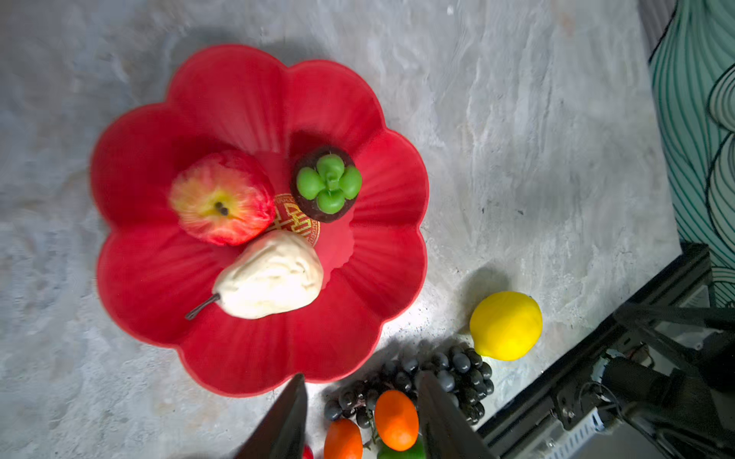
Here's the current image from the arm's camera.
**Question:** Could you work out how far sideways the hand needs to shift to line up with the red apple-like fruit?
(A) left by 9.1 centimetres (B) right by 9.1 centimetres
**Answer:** A

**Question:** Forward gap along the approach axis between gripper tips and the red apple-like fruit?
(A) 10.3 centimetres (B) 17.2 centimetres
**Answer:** A

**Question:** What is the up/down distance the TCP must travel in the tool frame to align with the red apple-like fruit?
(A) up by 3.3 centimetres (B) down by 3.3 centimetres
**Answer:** A

